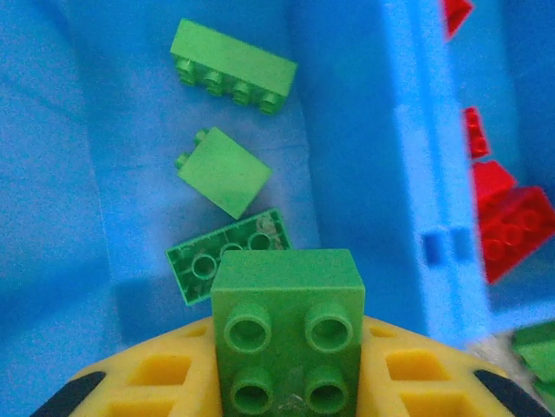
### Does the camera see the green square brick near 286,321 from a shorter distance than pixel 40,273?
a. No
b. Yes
b.

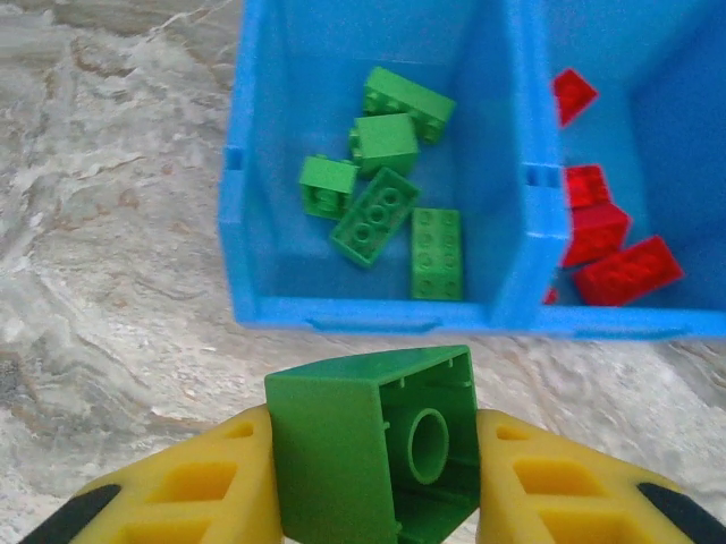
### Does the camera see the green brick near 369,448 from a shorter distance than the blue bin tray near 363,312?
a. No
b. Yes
b.

